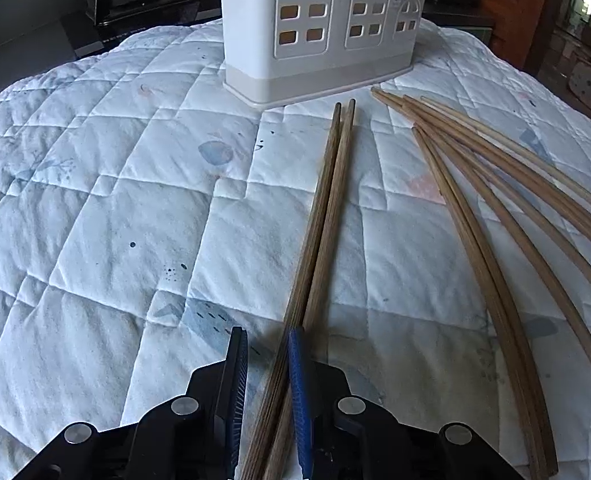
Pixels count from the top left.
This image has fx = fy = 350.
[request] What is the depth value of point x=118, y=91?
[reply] About 10.2 in
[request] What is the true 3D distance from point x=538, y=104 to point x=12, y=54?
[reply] About 33.9 in
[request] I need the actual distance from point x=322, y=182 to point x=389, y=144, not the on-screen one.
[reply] About 2.7 in
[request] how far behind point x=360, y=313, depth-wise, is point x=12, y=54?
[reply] About 11.4 in
